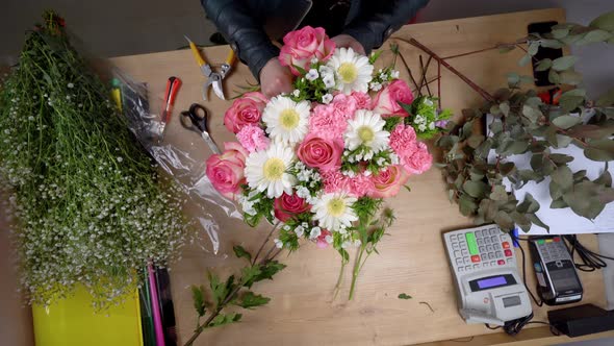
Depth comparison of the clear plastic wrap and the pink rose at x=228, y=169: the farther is the clear plastic wrap.
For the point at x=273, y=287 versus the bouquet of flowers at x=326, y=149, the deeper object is the point at x=273, y=287.
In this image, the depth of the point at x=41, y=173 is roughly 86.4 centimeters.
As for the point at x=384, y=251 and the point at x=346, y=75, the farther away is the point at x=384, y=251.
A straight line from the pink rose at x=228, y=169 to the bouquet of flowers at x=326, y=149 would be 15.7 centimeters long.
